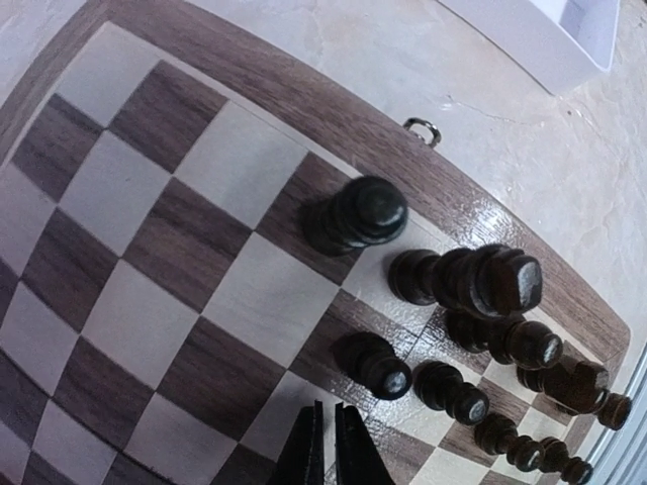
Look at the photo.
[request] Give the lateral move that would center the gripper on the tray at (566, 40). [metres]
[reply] 0.107 m to the right
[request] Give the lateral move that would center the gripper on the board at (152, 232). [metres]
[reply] 0.053 m to the left
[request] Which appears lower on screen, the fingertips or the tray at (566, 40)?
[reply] the fingertips
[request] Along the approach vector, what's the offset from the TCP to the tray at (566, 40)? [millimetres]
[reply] 80 mm
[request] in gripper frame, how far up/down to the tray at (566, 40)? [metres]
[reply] 0.117 m up
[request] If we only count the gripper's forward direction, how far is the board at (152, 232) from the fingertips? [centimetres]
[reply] 2.8 cm
